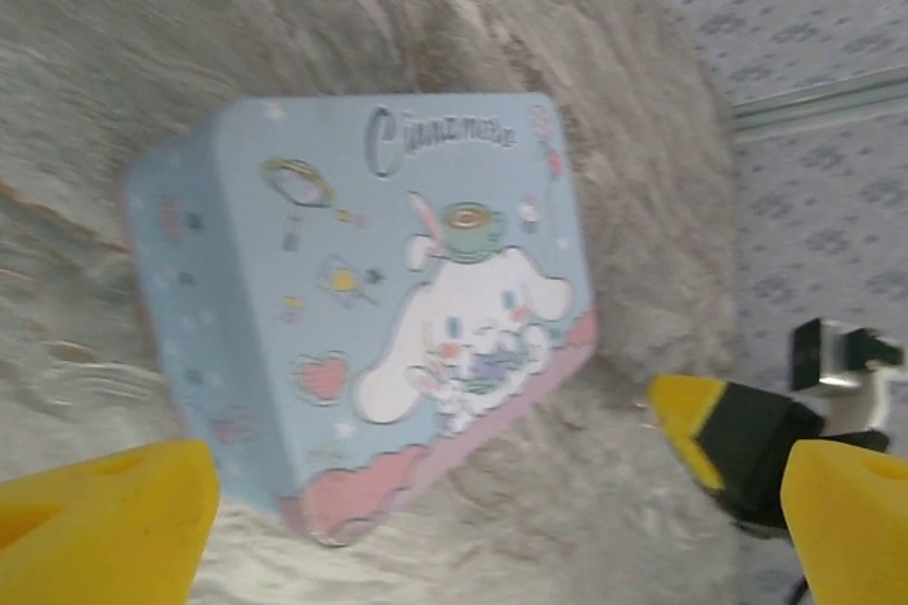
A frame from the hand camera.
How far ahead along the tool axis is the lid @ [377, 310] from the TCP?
3.5 in
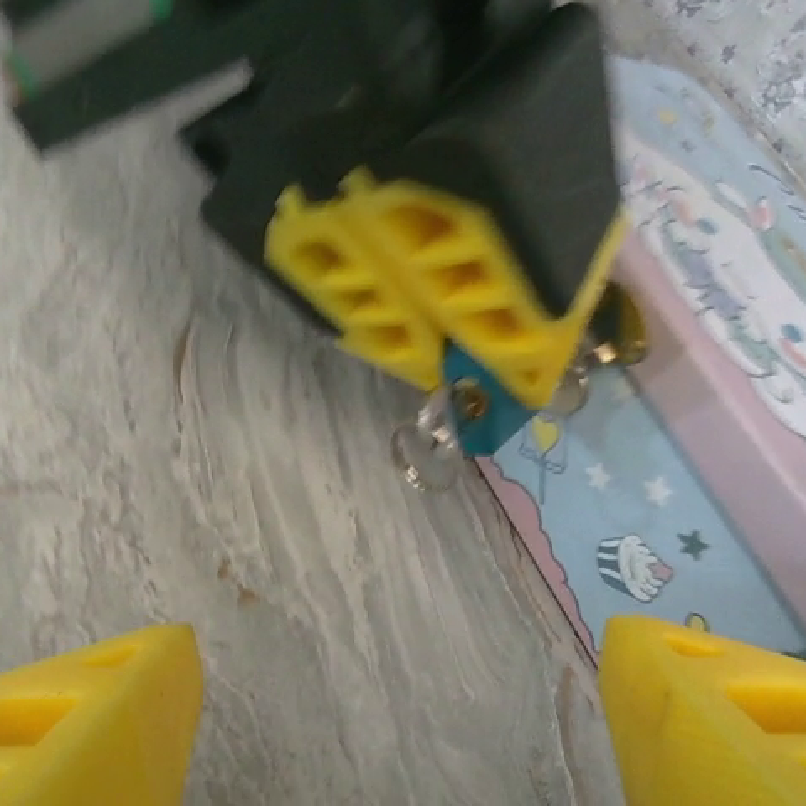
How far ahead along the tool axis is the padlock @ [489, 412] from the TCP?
1.9 in
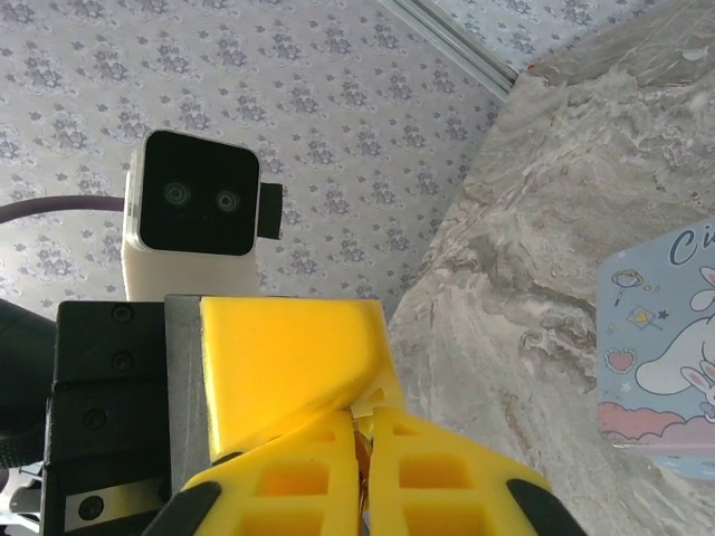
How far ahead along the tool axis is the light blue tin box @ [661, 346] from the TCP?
5.0 in
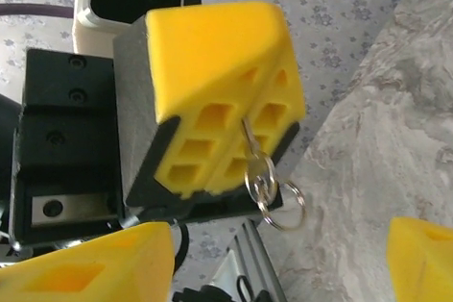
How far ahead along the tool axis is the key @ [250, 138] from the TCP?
1.0 in
